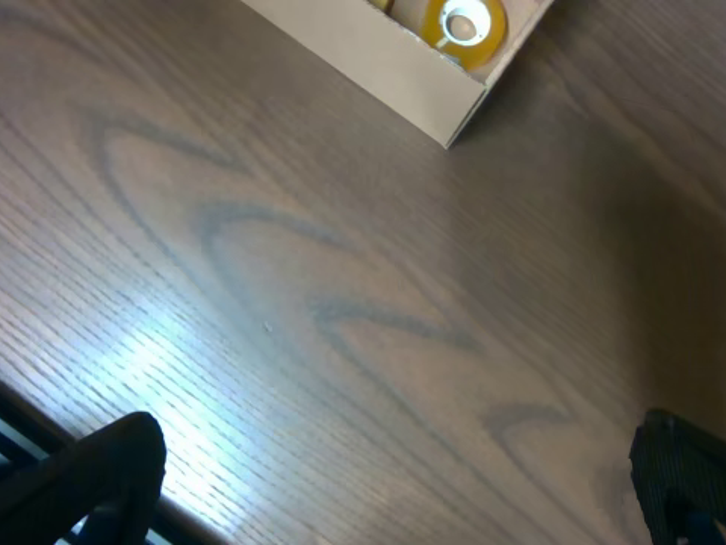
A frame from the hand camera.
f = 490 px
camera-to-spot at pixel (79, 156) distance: 325 mm
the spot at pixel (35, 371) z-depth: 317 mm
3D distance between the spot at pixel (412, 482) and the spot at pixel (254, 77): 289 mm
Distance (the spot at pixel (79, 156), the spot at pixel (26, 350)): 127 mm
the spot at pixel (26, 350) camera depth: 317 mm
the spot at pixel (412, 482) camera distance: 323 mm
